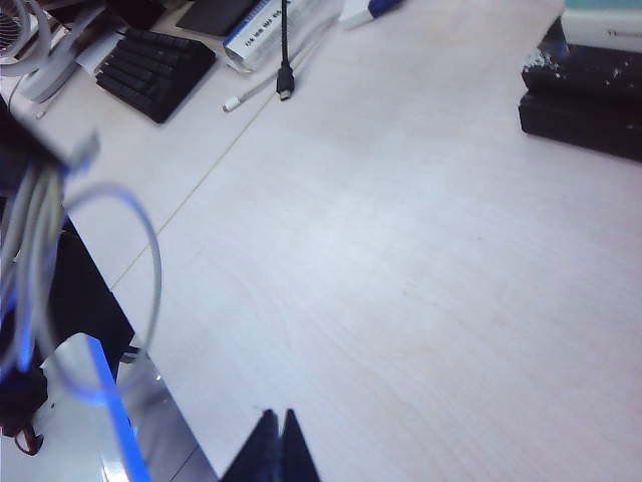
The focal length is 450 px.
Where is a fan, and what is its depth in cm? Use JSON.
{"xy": [16, 22], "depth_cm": 113.7}
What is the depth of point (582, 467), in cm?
21.6
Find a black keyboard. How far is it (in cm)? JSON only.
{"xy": [152, 69], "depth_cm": 74.9}
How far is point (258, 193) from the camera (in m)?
0.47
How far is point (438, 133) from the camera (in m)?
0.38
